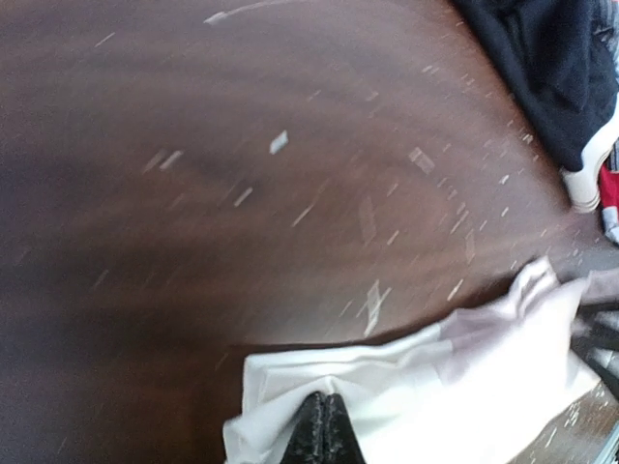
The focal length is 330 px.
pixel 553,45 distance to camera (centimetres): 15.0
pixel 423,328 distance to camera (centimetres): 11.8
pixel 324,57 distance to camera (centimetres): 11.2
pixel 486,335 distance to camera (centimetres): 12.5
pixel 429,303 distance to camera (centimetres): 12.1
